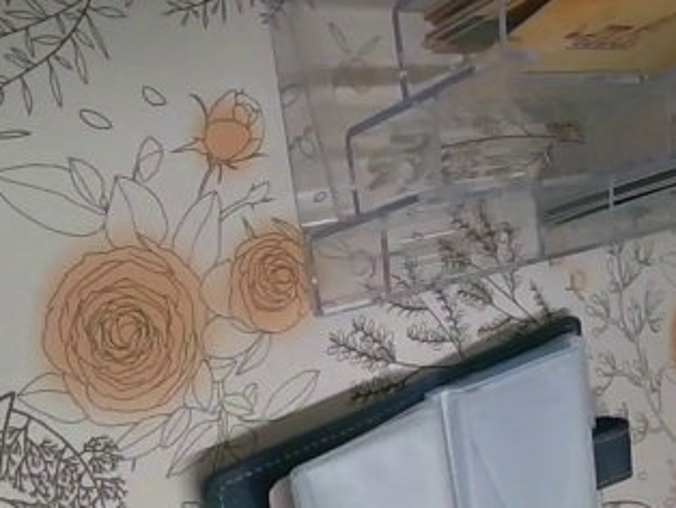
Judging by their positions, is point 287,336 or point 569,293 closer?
point 287,336

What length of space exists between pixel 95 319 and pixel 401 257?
0.094m

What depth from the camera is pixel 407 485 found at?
0.234 meters

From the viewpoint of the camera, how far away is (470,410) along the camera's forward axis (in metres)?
0.250

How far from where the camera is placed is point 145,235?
200mm

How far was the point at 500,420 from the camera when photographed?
25.7 cm

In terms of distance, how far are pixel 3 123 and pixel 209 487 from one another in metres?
0.094

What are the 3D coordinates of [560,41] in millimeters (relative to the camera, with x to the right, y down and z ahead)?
(48, -46, 184)

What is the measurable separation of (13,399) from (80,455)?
20mm

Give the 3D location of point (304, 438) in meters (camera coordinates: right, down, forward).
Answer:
(-0.009, 0.049, 0.219)

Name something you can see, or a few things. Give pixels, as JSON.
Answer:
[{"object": "clear acrylic organizer", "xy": [562, 128]}]

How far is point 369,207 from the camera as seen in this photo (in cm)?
24.2

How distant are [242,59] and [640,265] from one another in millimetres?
191

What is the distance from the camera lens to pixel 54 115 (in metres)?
0.188

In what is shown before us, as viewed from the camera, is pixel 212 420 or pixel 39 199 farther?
pixel 212 420

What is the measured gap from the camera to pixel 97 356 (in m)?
0.191

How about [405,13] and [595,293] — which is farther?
[595,293]

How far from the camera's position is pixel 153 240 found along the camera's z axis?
20.1cm
